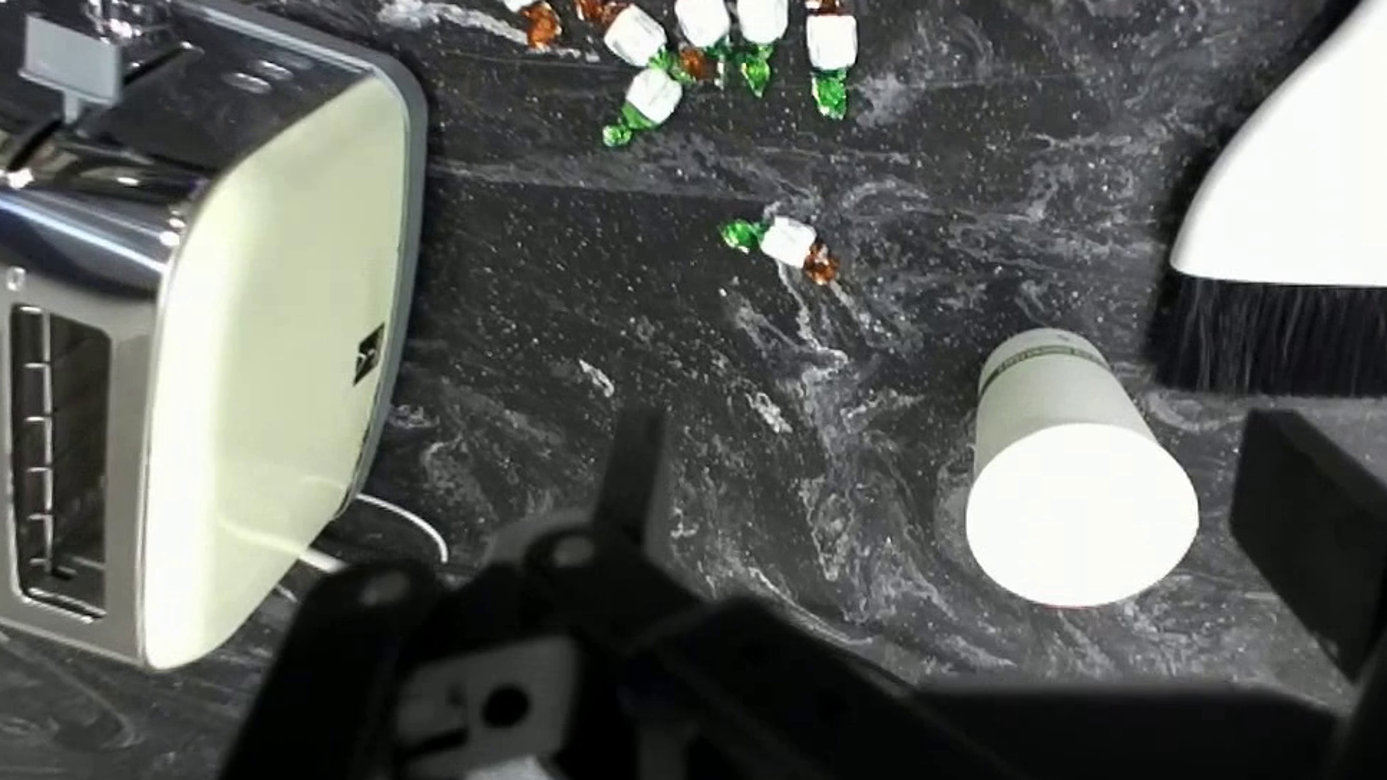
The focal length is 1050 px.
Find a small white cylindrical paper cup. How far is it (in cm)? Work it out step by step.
Location: (1075, 469)
Endpoints: (967, 543), (1142, 418)
Size in pixels = sqrt((1142 - 967)^2 + (543 - 418)^2) = 215 px
Actual size ≈ 8.4 cm
Distance from the camera = focal length * actual size / size in pixels = 1050 * 8.4 / 215 = 41.0 cm
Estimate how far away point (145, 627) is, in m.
0.403
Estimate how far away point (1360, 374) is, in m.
0.484
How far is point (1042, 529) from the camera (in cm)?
41.1
